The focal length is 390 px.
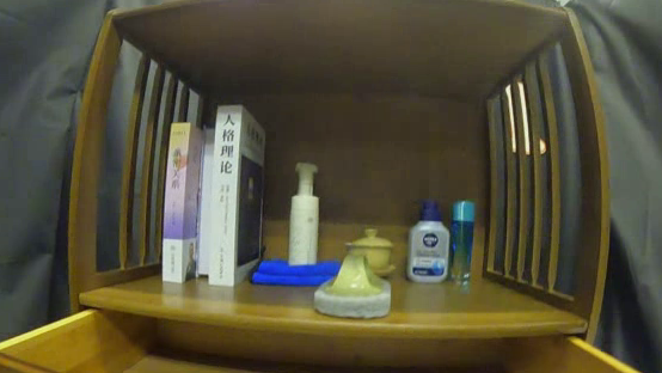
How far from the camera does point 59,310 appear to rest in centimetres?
73.8

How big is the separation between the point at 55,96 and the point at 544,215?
1.159m

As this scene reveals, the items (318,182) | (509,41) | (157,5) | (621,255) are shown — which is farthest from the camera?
(621,255)

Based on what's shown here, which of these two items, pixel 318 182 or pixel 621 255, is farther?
pixel 621 255

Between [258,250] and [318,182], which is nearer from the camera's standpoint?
[258,250]

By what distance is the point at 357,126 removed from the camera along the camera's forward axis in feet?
2.321

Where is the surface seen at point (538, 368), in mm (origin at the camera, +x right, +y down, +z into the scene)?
(233, 215, 340)

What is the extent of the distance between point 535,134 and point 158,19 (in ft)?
1.677

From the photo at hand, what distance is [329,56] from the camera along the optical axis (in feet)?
1.819

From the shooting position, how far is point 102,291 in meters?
0.368

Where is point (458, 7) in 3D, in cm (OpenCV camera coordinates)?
(14.5, -23.8, 38.8)

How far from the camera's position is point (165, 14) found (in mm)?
405

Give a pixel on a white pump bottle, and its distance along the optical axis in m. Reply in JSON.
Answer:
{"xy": [305, 215], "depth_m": 0.580}

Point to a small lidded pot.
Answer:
(372, 249)

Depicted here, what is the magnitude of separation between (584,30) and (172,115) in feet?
5.095

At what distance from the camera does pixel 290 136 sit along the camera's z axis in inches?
27.90

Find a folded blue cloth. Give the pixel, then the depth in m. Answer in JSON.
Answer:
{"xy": [293, 273], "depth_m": 0.508}

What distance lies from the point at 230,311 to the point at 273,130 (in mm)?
448

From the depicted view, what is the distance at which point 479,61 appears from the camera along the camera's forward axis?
1.725ft

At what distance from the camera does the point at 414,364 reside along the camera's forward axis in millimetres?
443

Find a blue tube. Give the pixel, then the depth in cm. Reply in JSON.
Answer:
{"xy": [461, 239], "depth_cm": 57.8}
